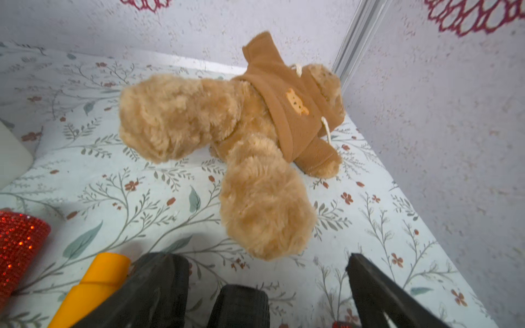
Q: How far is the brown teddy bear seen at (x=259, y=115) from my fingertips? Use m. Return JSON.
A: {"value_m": 0.146}
